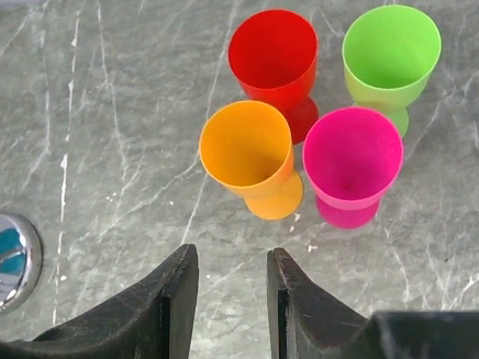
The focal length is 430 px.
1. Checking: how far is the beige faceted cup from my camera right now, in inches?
I don't see any beige faceted cup in this image.
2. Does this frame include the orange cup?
yes
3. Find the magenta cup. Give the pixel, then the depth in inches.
x=353, y=160, 17.2 in
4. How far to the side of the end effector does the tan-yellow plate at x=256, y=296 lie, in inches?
I don't see any tan-yellow plate in this image.
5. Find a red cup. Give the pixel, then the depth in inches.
x=273, y=51, 17.7 in
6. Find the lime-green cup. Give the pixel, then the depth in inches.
x=391, y=51, 16.9 in
